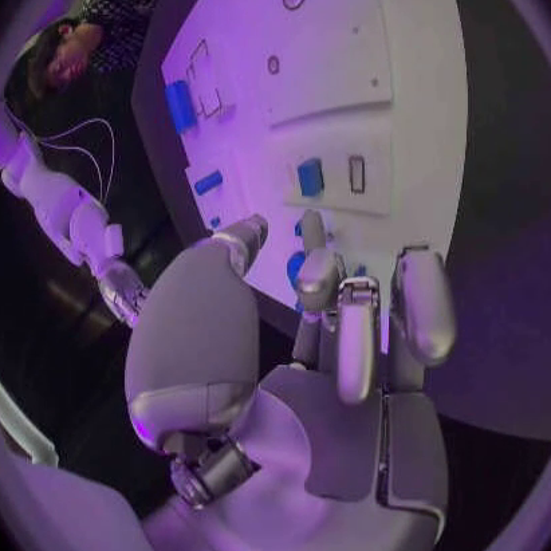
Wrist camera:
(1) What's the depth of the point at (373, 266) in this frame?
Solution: 16 cm
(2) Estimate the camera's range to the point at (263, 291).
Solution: 35 cm
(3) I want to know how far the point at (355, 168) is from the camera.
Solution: 12 cm
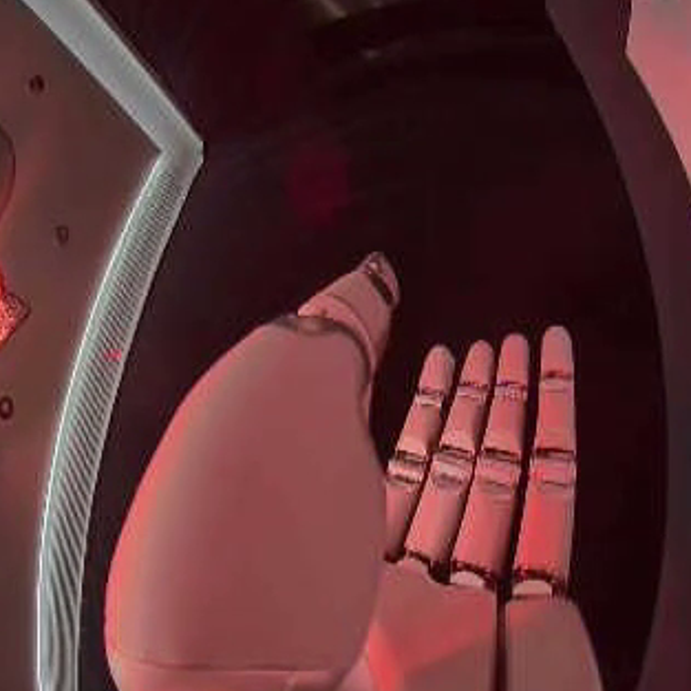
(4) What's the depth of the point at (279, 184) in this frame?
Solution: 105 cm
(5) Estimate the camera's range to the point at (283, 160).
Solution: 109 cm
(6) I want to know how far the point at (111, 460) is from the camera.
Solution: 102 cm
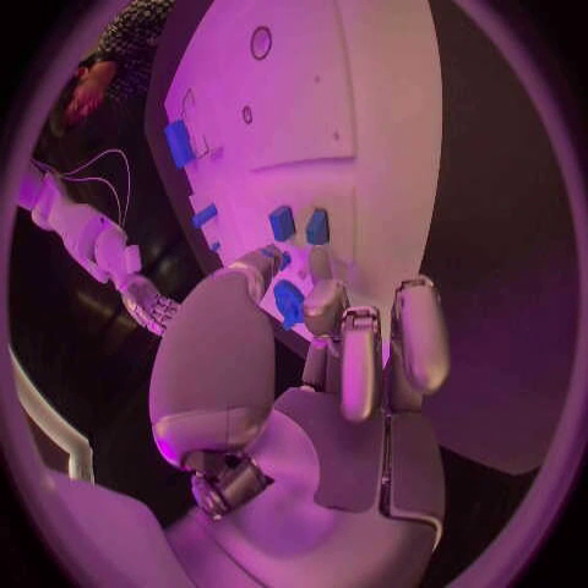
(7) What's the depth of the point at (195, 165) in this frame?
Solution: 22 cm
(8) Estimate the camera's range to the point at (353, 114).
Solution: 7 cm
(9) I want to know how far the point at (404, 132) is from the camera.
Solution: 6 cm
